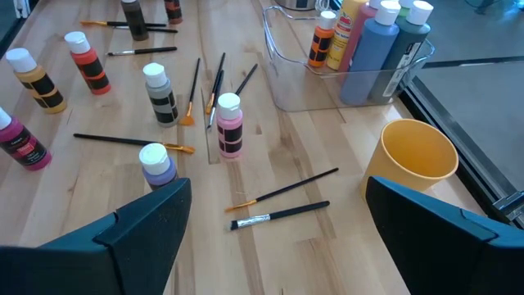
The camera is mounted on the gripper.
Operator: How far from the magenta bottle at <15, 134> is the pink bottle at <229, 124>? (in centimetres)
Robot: 25 cm
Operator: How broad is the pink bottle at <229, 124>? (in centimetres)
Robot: 3 cm
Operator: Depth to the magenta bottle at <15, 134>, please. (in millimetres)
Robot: 312 mm
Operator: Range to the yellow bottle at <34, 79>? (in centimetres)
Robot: 37 cm
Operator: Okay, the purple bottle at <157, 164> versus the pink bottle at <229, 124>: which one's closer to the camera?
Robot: The purple bottle
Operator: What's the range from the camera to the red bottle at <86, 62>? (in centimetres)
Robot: 41 cm
